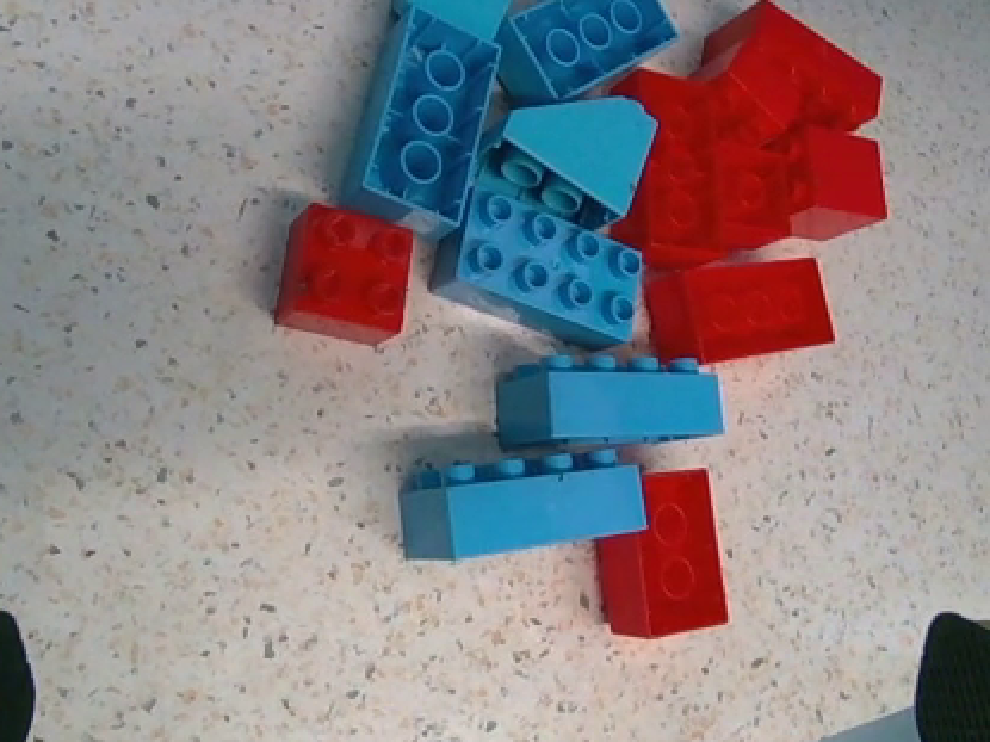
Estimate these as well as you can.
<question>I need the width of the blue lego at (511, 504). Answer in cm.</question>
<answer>Maybe 2.4 cm.</answer>
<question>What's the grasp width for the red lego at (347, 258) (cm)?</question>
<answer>Maybe 3.4 cm.</answer>
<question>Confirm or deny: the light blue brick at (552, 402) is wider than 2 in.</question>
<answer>Nope</answer>
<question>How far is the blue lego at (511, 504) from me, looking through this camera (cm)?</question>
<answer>About 25.1 cm.</answer>
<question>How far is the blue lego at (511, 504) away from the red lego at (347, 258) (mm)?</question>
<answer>Around 81 mm.</answer>
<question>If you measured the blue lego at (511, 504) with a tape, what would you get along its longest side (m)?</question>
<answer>Looks like 0.070 m.</answer>
